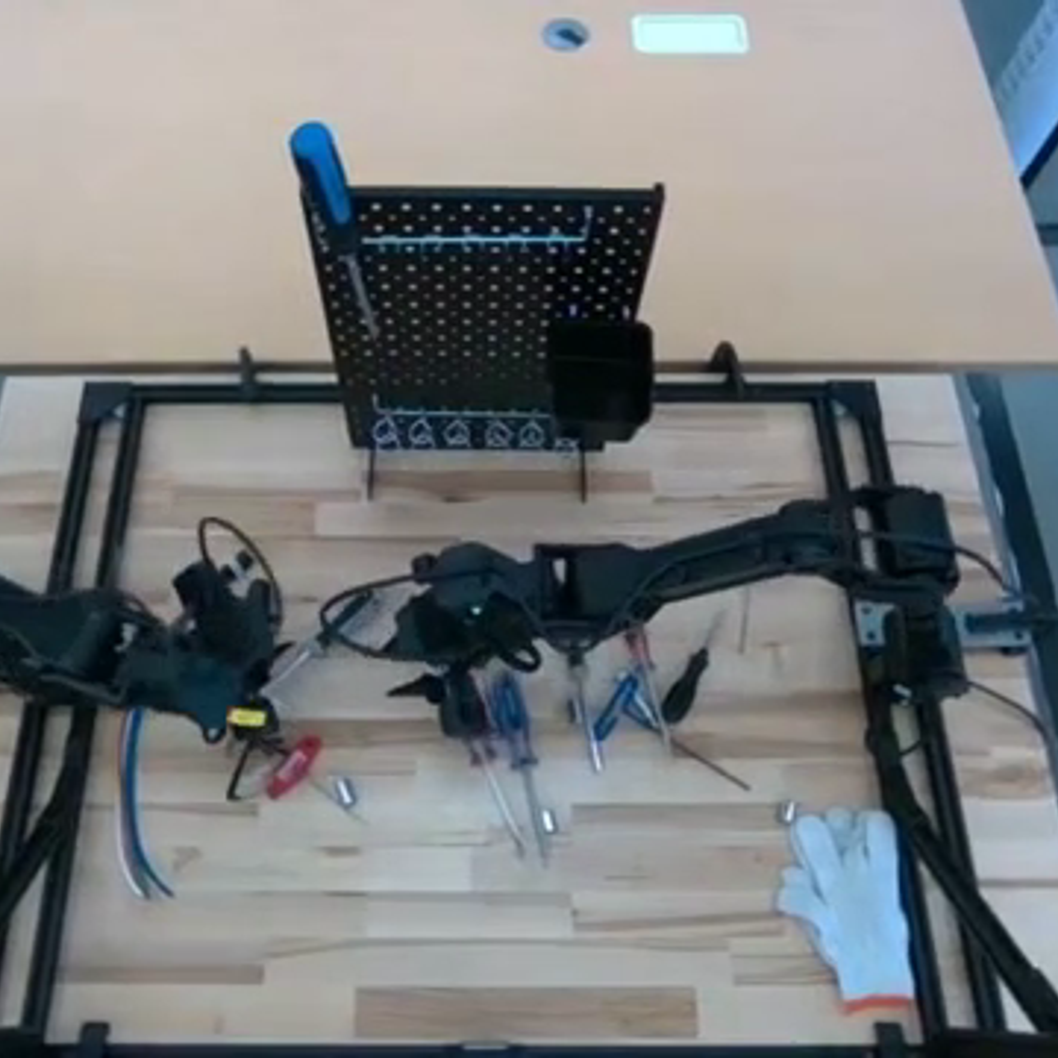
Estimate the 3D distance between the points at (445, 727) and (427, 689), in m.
0.044
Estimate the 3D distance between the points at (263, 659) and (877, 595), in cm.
56.5
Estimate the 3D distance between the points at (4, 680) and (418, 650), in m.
0.416
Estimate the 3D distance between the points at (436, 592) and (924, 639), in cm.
45.6
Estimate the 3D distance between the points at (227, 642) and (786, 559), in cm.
50.1
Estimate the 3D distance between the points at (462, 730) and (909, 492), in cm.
42.3
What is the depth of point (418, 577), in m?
0.915
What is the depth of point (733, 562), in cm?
72.4
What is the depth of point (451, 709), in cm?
85.2
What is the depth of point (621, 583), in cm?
77.9
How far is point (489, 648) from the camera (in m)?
0.863
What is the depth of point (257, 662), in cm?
93.5
